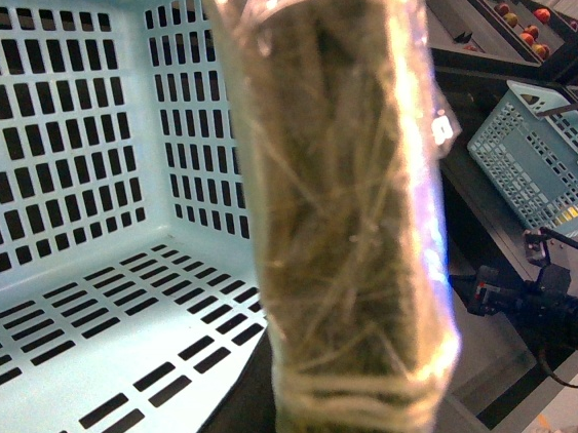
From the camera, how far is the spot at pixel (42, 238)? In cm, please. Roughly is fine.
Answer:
30 cm
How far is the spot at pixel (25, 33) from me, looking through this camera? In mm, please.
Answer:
261 mm
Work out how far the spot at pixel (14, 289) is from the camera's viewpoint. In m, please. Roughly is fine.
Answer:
0.29 m
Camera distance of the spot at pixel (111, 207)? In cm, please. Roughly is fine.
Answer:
33 cm
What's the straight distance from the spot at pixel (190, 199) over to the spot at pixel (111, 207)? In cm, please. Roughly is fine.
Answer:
6 cm
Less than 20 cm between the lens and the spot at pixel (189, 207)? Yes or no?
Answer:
No
